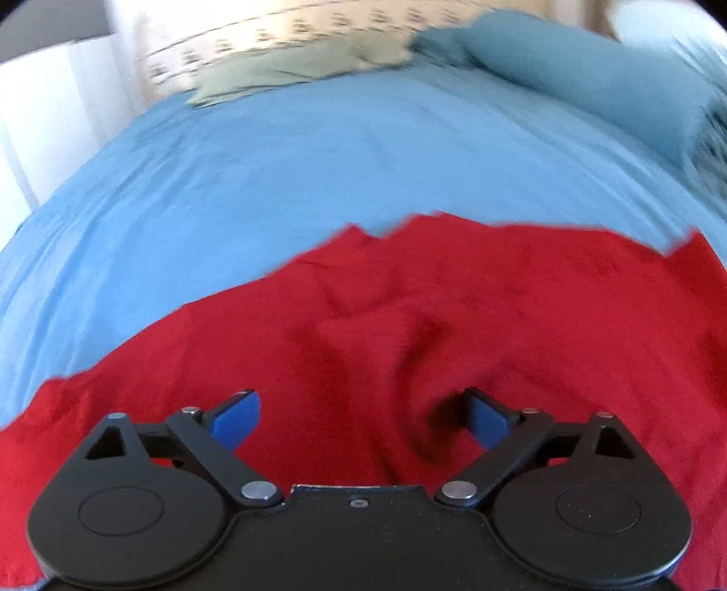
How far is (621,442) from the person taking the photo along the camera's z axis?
70 mm

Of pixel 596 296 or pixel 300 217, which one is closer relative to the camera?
pixel 596 296

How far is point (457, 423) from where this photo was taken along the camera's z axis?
5.87 inches

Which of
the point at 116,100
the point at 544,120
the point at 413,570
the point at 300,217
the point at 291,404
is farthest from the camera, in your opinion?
the point at 116,100

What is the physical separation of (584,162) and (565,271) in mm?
251

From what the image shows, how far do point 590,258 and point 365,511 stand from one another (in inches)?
10.13

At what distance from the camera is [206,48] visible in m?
0.936

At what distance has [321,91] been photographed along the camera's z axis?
0.671 metres

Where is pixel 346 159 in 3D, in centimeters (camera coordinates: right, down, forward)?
(-1.9, -19.0, 37.6)

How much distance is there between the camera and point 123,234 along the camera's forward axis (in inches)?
12.91

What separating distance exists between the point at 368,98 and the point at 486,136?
303 mm

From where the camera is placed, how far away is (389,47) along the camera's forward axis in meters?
0.810

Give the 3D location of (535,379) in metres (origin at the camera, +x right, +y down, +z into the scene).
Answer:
(0.094, 0.034, 0.164)

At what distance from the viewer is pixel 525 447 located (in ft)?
0.244

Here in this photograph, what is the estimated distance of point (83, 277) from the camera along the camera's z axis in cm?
28.3

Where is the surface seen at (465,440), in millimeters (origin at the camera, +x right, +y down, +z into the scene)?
(48, 57, 144)

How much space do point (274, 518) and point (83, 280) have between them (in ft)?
1.240

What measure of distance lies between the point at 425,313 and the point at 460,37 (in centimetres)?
111.5

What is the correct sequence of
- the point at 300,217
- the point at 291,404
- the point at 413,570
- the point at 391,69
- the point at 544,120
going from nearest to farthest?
the point at 413,570 < the point at 291,404 < the point at 300,217 < the point at 544,120 < the point at 391,69

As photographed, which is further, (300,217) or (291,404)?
(300,217)

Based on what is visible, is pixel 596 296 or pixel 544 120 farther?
pixel 544 120

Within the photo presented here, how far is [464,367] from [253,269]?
0.575ft

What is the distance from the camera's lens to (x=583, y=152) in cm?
35.3
